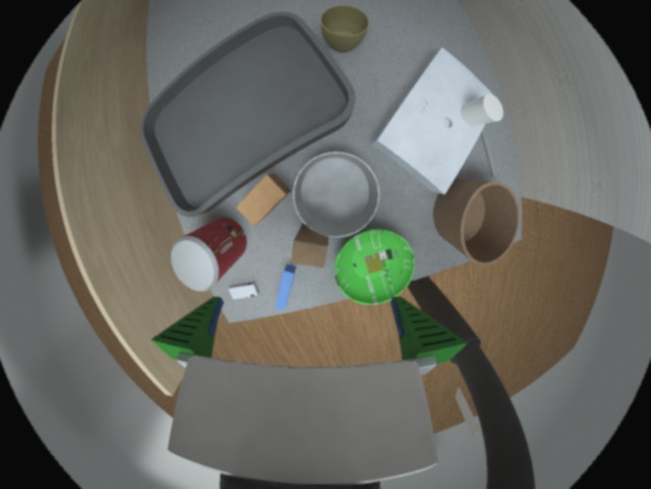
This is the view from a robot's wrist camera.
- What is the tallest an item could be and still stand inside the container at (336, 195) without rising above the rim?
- 52mm.
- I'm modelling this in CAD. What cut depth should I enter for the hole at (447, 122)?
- 9mm.
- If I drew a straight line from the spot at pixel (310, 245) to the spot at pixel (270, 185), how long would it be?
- 93mm.
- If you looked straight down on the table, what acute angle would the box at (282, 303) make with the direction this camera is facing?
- 15 degrees.
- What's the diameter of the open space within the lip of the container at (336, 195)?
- 102mm.
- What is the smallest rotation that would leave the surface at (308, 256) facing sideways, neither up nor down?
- 90 degrees.
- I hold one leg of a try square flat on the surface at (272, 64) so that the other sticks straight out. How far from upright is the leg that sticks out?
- 0 degrees.
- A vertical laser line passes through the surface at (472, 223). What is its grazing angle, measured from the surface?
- 90 degrees.
